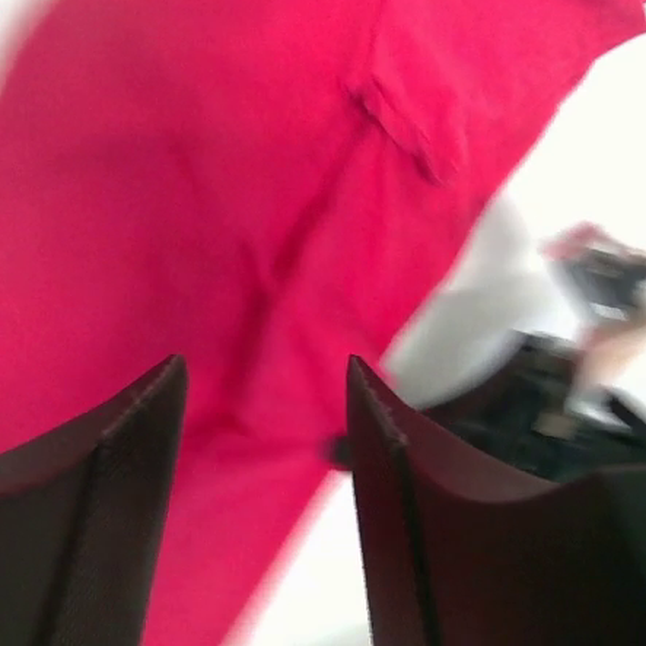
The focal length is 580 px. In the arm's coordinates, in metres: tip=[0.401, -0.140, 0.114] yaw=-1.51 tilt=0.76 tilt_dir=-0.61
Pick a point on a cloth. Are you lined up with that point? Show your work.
Cloth: pixel (242, 149)
Where the gripper would land, going straight down: (144, 274)
Error right in the image ≈ 0.043 m
Error up in the image ≈ 0.048 m
Image right, in the arm's axes = (cos(yaw), sin(yaw)) = (cos(-1.51), sin(-1.51)) = (0.061, -0.998)
Image up, in the arm's axes = (-sin(yaw), cos(yaw)) = (0.998, 0.061)
Move = error right × image right + error up × image up = 0.043 × (0.061, -0.998) + 0.048 × (0.998, 0.061) = (0.051, -0.040) m
New position = tip + move = (0.401, -0.140) + (0.051, -0.040) = (0.452, -0.180) m
Length of the move = √(0.051² + (-0.040)²) = 0.065 m
Lined up (within 0.02 m)? 0.065 ≥ 0.02, so no
